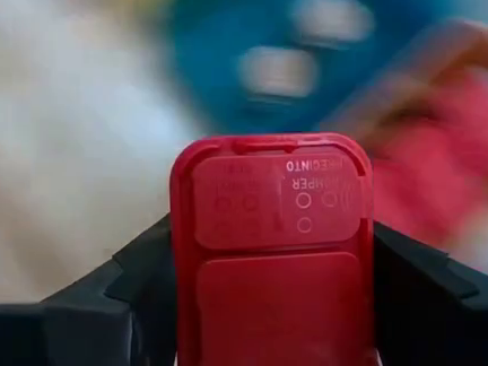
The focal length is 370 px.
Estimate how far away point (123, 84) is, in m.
0.273
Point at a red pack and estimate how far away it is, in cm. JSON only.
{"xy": [272, 191], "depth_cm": 8.0}
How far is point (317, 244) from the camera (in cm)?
8.0
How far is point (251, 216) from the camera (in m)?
0.079
